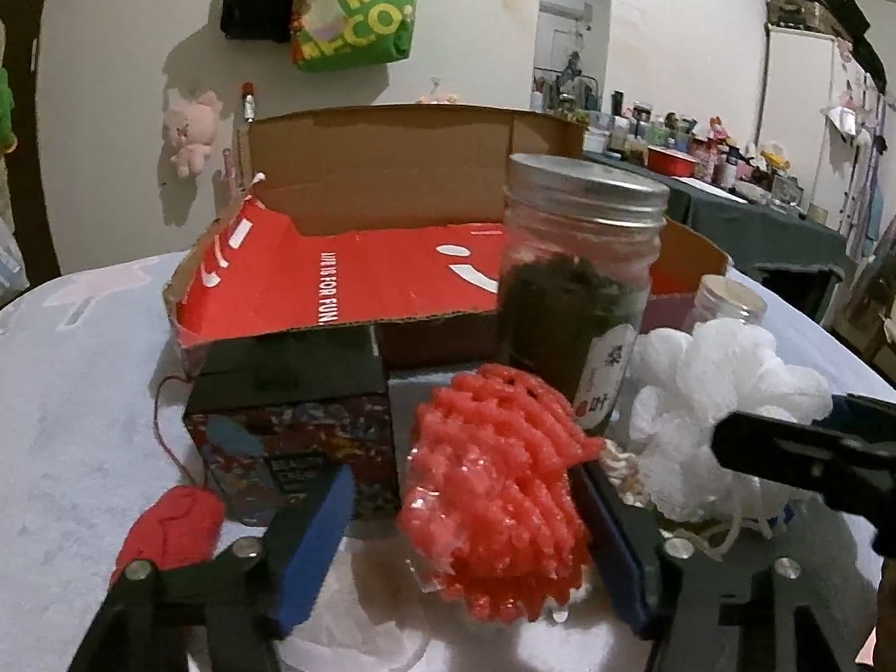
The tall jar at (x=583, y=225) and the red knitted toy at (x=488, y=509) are 3.2 inches apart.
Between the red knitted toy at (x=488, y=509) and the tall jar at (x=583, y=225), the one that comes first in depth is the red knitted toy.
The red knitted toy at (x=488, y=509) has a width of 1.7 inches.
